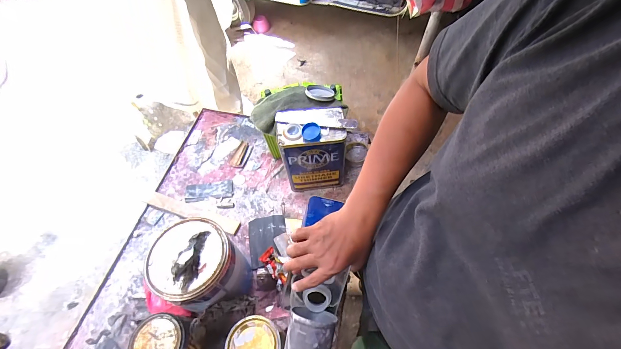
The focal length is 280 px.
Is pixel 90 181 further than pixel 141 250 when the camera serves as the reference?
Yes

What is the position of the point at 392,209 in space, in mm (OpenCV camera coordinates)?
(136, 58, 463)

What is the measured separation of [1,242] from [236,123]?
4.959 feet

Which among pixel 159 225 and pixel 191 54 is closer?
pixel 159 225

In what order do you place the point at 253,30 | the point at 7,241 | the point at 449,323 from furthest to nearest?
1. the point at 253,30
2. the point at 7,241
3. the point at 449,323

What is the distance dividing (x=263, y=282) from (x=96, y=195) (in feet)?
5.054

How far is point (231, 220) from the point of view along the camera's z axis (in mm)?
826

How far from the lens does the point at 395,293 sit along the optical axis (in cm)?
35.3

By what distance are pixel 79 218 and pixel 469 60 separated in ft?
6.737

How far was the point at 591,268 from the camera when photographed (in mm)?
182

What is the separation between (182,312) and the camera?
65.6cm

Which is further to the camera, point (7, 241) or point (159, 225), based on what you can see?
point (7, 241)

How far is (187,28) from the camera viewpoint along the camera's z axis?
1057mm

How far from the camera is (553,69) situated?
19.9 centimetres

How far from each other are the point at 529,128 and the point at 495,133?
0.092ft

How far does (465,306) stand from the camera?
284mm

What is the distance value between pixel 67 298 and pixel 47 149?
87.9 centimetres

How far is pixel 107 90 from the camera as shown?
5.381ft

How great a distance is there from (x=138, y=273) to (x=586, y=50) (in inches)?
36.59

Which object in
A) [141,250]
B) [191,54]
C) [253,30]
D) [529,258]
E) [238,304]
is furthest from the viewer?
[253,30]

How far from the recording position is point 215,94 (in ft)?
4.348

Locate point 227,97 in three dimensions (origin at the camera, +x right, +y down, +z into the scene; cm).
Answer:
(-40.0, -37.3, 136.1)

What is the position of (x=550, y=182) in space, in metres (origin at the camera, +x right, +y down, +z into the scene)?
(0.171, 0.006, 0.200)
